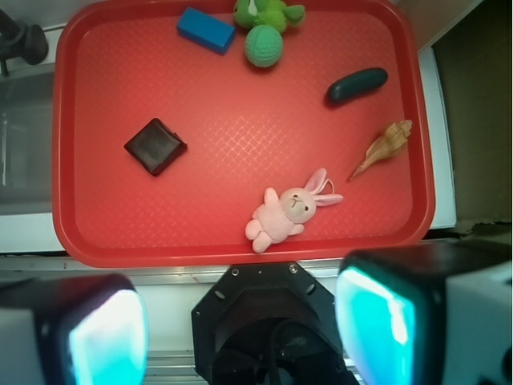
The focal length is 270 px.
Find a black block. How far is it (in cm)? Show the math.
Position in the image: (155, 145)
Opposite edges: (139, 163), (171, 132)
Apparent span = √((171 − 139)² + (163 − 132)²) = 45 px
True span ≈ 4.4 cm
Distance = focal length × true span / apparent span = 270 × 4.4 / 45 = 26.4 cm
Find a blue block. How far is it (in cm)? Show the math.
Position in the image: (206, 30)
Opposite edges: (180, 18), (231, 42)
Apparent span = √((231 − 180)² + (42 − 18)²) = 56 px
True span ≈ 6.3 cm
Distance = focal length × true span / apparent span = 270 × 6.3 / 56 = 30.4 cm
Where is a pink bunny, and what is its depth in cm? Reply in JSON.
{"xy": [287, 212], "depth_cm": 24.9}
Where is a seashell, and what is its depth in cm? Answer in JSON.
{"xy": [383, 147], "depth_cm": 26.2}
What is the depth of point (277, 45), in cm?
26.1
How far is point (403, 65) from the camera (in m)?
0.286
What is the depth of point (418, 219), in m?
0.272
